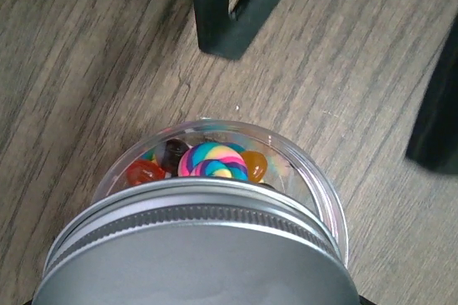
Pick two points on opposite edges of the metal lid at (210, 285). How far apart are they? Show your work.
True size ≈ 6.8 cm
Edges: (41, 285), (353, 285)
Apparent size = 353 - 41 = 312 px
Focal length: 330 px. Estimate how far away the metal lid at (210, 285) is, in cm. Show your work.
Depth = focal length · true size / apparent size = 330 · 6.8 / 312 = 7.2 cm
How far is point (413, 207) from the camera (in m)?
0.175
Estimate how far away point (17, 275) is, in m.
0.151
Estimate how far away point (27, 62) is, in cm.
14.1
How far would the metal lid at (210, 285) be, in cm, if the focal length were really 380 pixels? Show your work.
Depth = focal length · true size / apparent size = 380 · 6.8 / 312 = 8.3 cm
